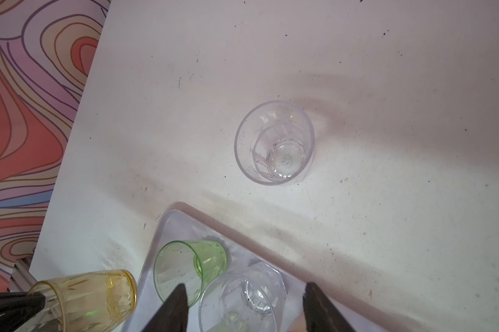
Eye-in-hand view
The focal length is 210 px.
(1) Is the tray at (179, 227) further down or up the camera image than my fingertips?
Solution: Up
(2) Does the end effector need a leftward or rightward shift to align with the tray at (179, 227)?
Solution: Left
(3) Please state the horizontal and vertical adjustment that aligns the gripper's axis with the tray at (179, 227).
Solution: Left by 4.4 in, then down by 5.4 in
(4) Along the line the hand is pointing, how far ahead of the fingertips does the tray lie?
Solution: 8.3 in
